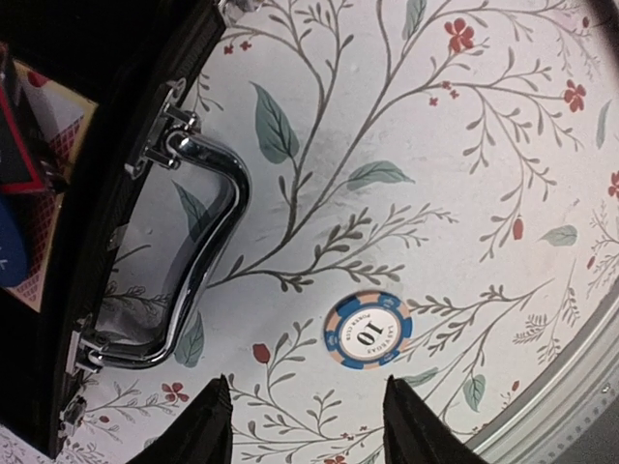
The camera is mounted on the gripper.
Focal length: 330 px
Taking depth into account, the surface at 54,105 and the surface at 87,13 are 3.7 centimeters apart.
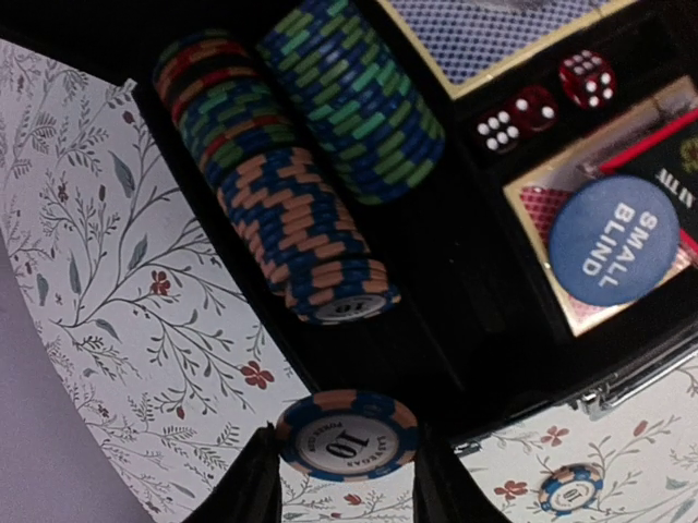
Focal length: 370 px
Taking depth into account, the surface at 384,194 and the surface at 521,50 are 6.9 centimeters apart.
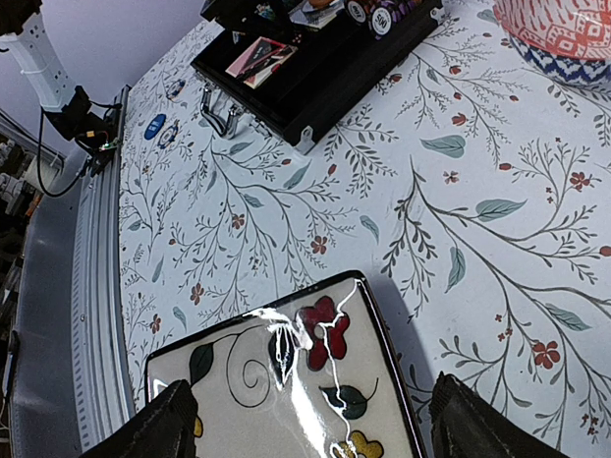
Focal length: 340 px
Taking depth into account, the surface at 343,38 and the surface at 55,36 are 71.7 centimeters apart.
